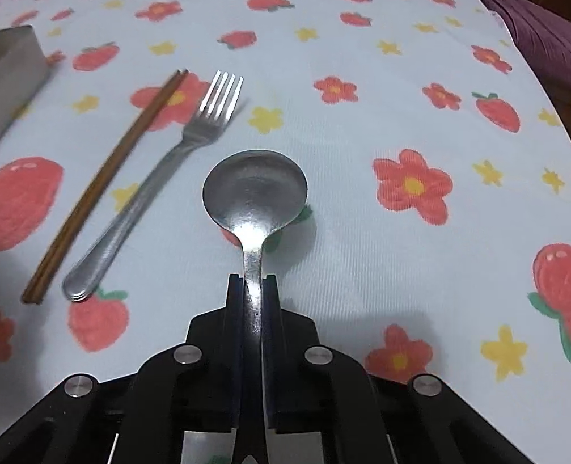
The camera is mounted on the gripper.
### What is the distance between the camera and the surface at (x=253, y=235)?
5 inches

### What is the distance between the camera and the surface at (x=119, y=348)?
6 inches

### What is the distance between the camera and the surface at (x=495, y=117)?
10 inches

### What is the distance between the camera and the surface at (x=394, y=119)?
9 inches

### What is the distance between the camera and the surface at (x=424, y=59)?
11 inches

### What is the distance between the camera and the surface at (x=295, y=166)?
6 inches

